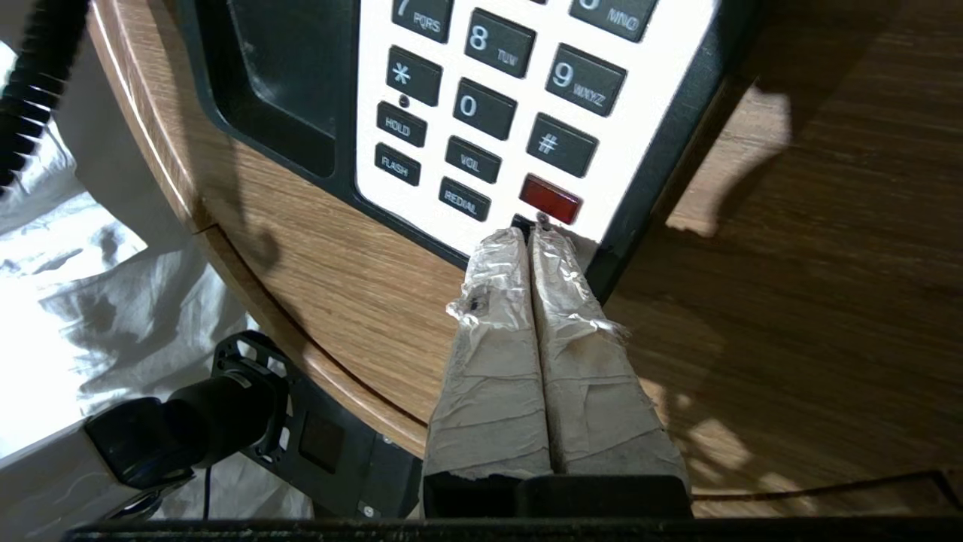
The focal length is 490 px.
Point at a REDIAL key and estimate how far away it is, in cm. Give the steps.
Location: (466, 199)
Edges: (441, 187), (487, 211)
Size in the image = sqrt((487 - 441)**2 + (211 - 187)**2) = 52 px
Physical size ~ 1.4 cm
Distance from the camera = focal length * physical size / size in the image = 490 * 1.4 / 52 = 13.2 cm
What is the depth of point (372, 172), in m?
0.139
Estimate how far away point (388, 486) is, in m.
0.476
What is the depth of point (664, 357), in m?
0.157
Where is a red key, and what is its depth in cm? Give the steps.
Location: (551, 197)
Edges: (523, 186), (577, 213)
Size in the image = sqrt((577 - 523)**2 + (213 - 186)**2) = 60 px
Physical size ~ 1.4 cm
Distance from the camera = focal length * physical size / size in the image = 490 * 1.4 / 60 = 11.4 cm
